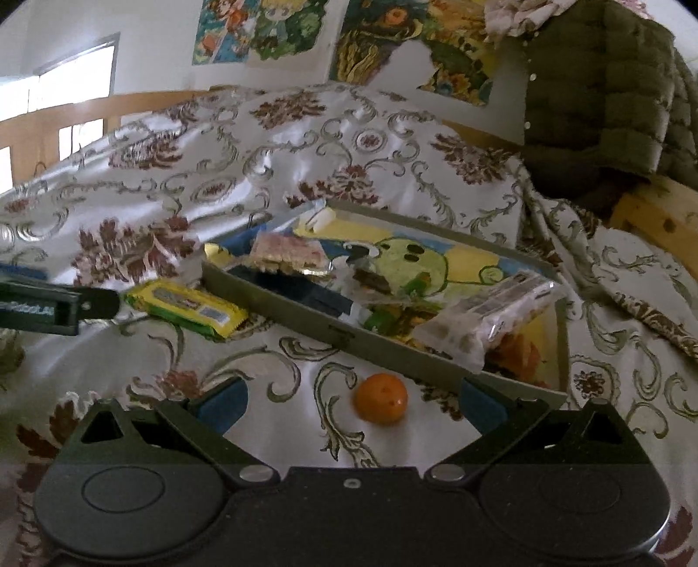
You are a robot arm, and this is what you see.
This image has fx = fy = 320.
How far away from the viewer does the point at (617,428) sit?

59 millimeters

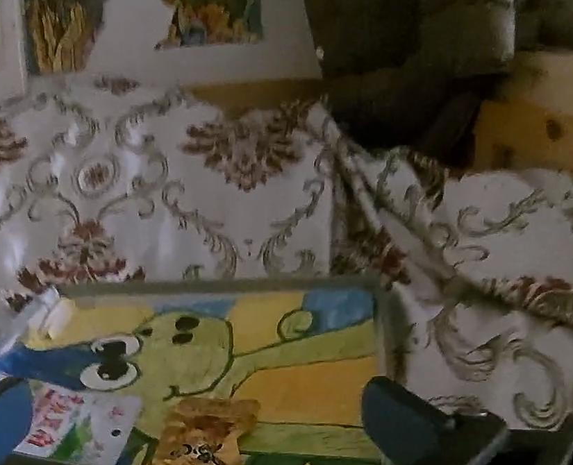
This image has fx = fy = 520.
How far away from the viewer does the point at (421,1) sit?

669 millimeters

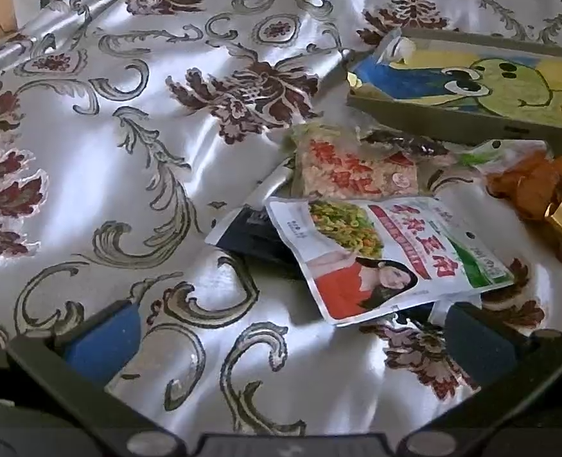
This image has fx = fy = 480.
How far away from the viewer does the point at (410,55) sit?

609 millimeters

